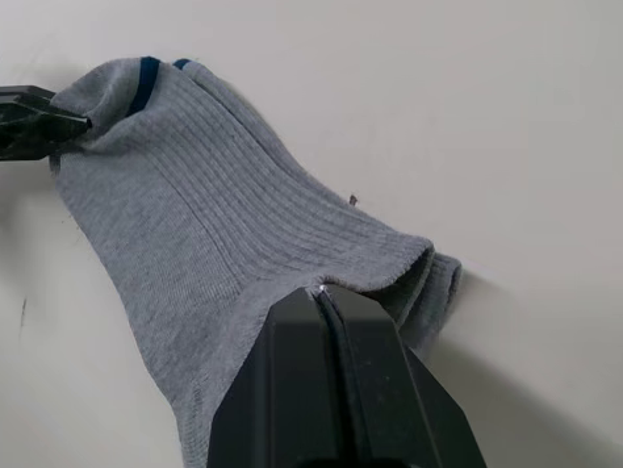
Operator: Which is at less depth: the point at [212, 36] or the sock at [209, 226]?
Robot: sock at [209, 226]
Operator: The point at [321, 379] is how far from the sock at [209, 226] in metres?
Robot: 0.128
Operator: What's the distance from my viewpoint to the point at [305, 339] in metres?
Robot: 0.072
Operator: Which is more close to camera, the point at [32, 310] or the point at [348, 354]?
Robot: point at [348, 354]
Operator: What's the depth to the point at [16, 126] in metres?
Robot: 0.217
